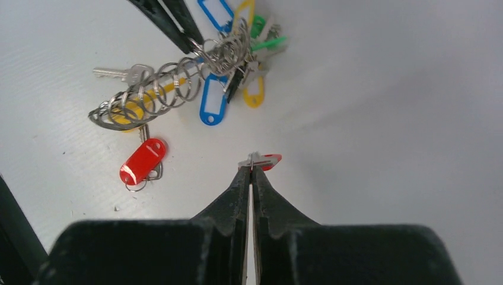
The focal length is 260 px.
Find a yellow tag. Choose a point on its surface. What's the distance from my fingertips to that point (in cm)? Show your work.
Where the fingertips would meet: at (250, 172), depth: about 14.9 cm
Yellow tag: at (254, 91), depth: about 24.5 cm
Ahead = object depth - fingertip depth = 24.5 - 14.9 = 9.6 cm
Right of the fingertips: about 0.2 cm
Down from the fingertips: about -6.6 cm
Distance = sqrt(ahead^2 + right^2 + down^2) = sqrt(9.6^2 + 0.2^2 + (-6.6)^2) = 11.7 cm
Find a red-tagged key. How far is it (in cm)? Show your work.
Pixel: (145, 158)
Opposite edges: (124, 182), (161, 141)
Apparent span = sqrt((161 - 124)^2 + (182 - 141)^2) = 55 px
Real span: about 5.0 cm
Depth = focal length * real span / apparent span = 260 * 5.0 / 55 = 23.6 cm
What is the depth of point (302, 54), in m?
0.25
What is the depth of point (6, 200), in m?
0.24
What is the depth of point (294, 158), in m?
0.25
